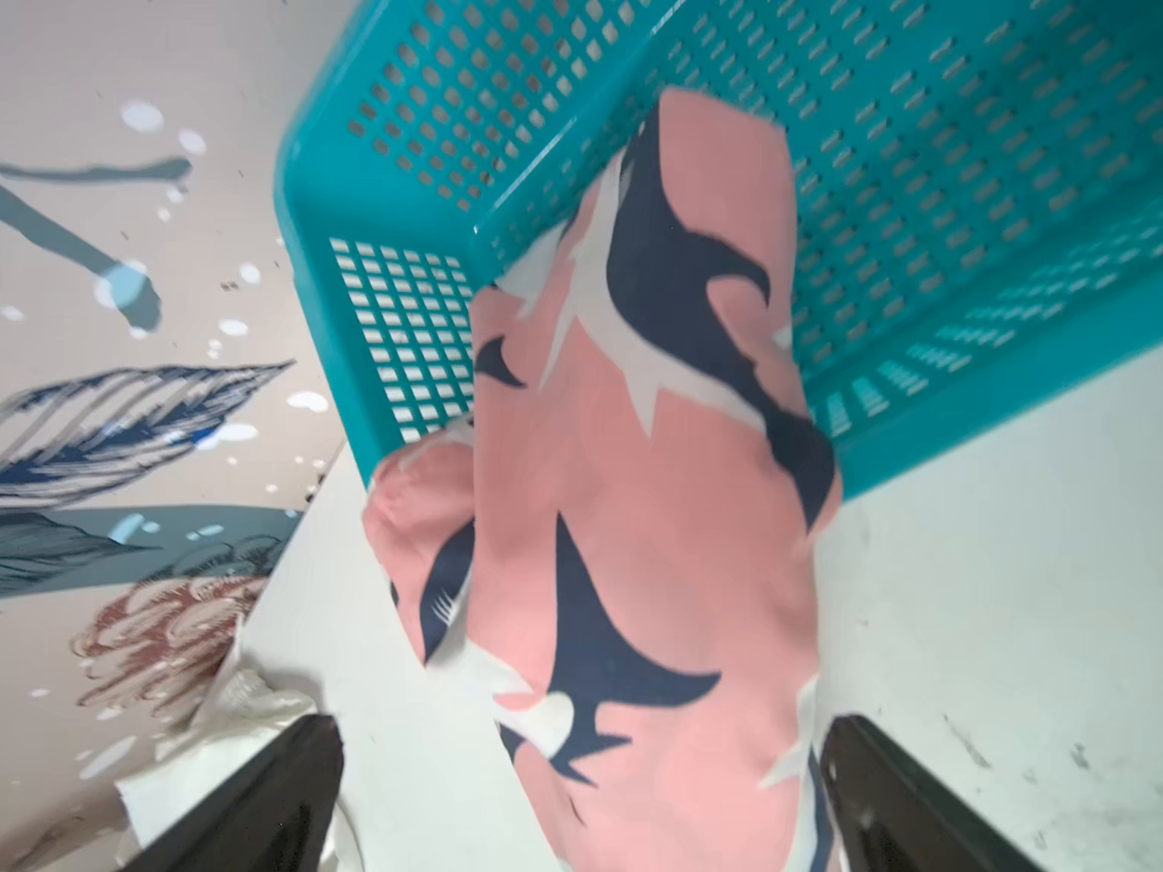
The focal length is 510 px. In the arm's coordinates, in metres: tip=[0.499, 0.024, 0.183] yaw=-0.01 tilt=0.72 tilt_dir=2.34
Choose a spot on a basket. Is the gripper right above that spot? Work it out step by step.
Basket: at (1030, 196)
Where the gripper would land: (659, 671)
Error right in the image ≈ 0.095 m
Error up in the image ≈ 0.142 m
Image right, in the arm's axes = (cos(yaw), sin(yaw)) = (cos(-0.01), sin(-0.01)) = (1.000, -0.010)
Image up, in the arm's axes = (-sin(yaw), cos(yaw)) = (0.010, 1.000)
Move = error right · image right + error up · image up = 0.095 · (1.000, -0.010) + 0.142 · (0.010, 1.000) = (0.096, 0.141) m
Target = tip + move = (0.499, 0.024) + (0.096, 0.141) = (0.595, 0.165) m
Distance to move = √(0.096² + 0.141²) = 0.171 m
Lined up (within 0.02 m)? 0.171 ≥ 0.02, so no
